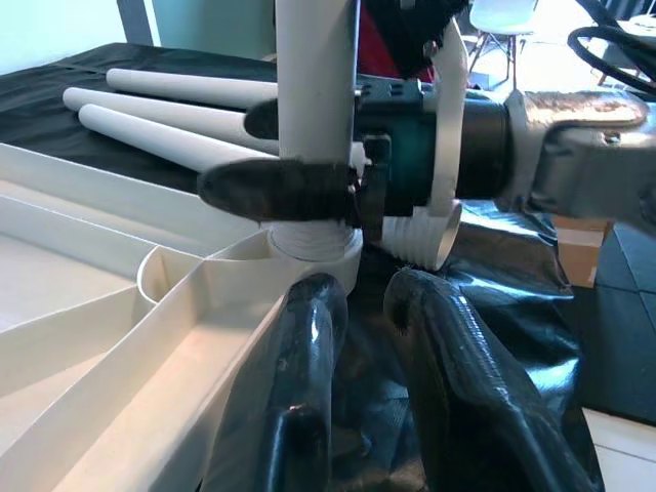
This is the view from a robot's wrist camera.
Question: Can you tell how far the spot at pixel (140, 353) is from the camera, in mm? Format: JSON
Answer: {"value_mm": 173}

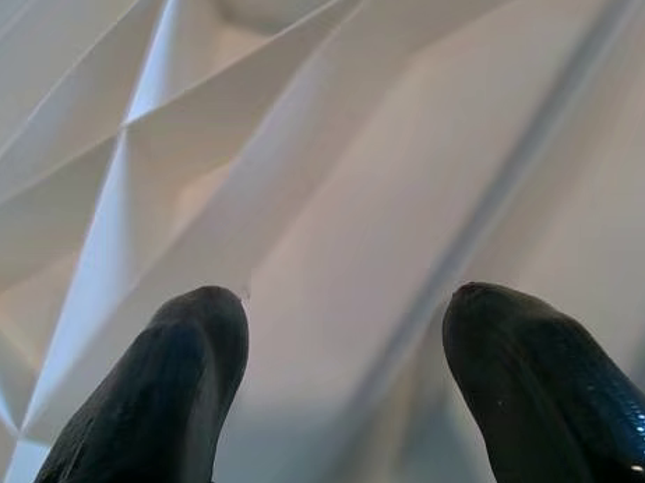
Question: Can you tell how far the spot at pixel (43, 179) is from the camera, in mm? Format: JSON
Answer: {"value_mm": 153}

